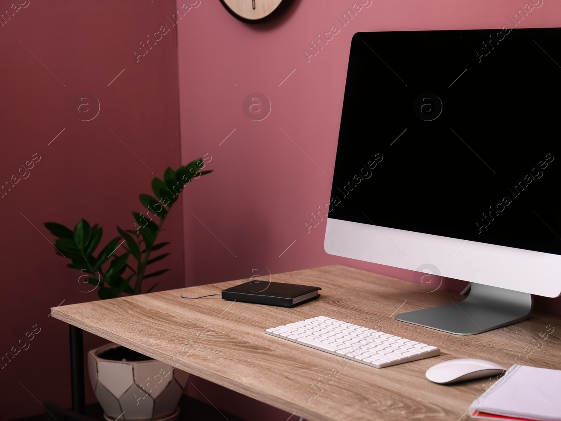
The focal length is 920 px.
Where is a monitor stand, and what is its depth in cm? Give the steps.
Location: (474, 312)
Edges: (396, 319), (531, 303)
Apparent size = √((531 − 396)² + (319 − 303)²) = 136 px
True size ≈ 22.5 cm
Distance = focal length × true size / apparent size = 920 × 22.5 / 136 = 152.2 cm
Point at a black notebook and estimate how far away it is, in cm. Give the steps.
Location: (271, 294)
Edges: (221, 292), (320, 294)
Apparent size = √((320 − 221)² + (294 − 292)²) = 99 px
True size ≈ 17.2 cm
Distance = focal length × true size / apparent size = 920 × 17.2 / 99 = 159.8 cm
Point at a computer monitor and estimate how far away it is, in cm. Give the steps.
Location: (464, 162)
Edges: (448, 331), (476, 31)
Apparent size = √((476 − 448)² + (331 − 31)²) = 301 px
True size ≈ 48.3 cm
Distance = focal length × true size / apparent size = 920 × 48.3 / 301 = 147.6 cm
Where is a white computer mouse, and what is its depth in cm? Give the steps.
Location: (462, 370)
Edges: (426, 374), (505, 368)
Apparent size = √((505 − 426)² + (374 − 368)²) = 79 px
True size ≈ 10.7 cm
Distance = focal length × true size / apparent size = 920 × 10.7 / 79 = 124.6 cm
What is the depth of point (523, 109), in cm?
141.1
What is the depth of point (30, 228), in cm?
211.3
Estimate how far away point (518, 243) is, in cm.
139.8
